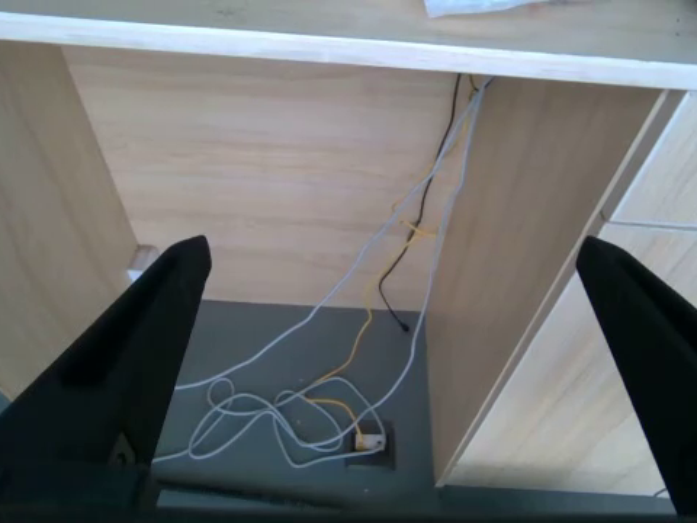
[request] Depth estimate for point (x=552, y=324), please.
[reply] 22.3 inches
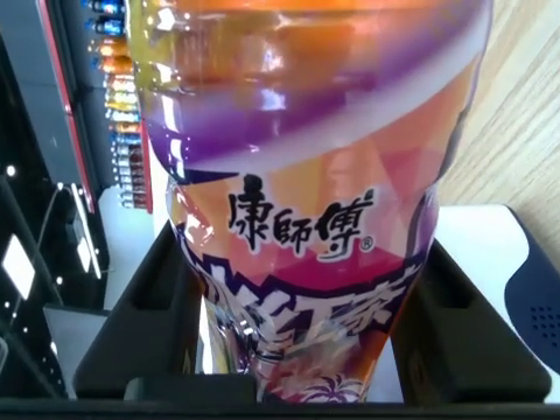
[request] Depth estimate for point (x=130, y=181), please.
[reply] 77.3 inches
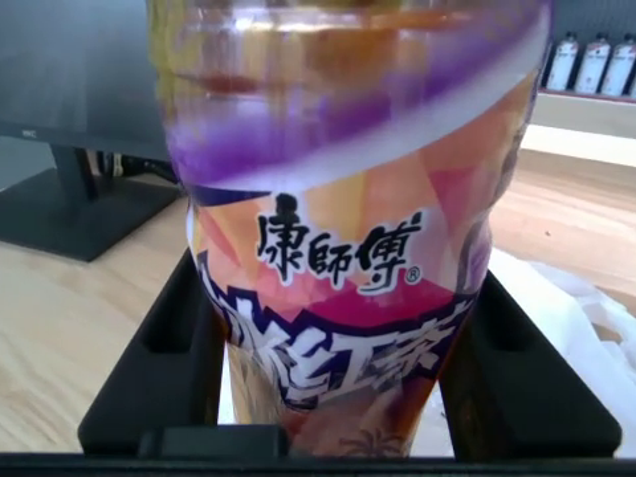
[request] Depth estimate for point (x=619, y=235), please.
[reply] 16.9 inches
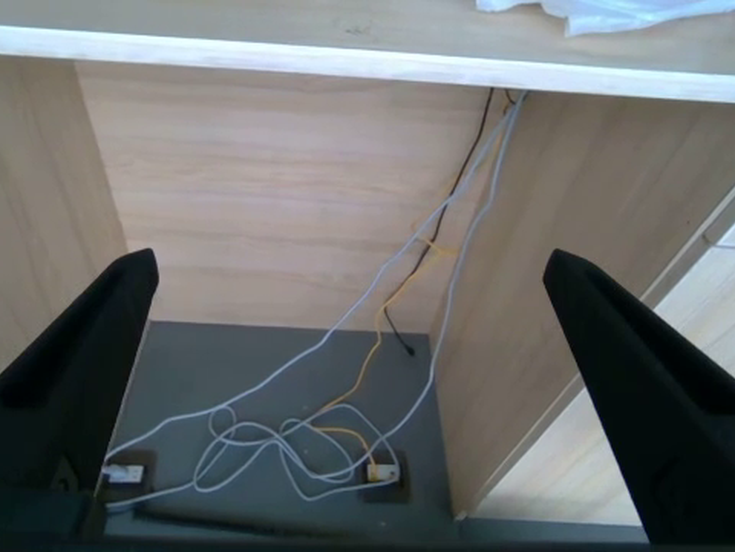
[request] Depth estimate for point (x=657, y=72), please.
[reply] 14.5 inches
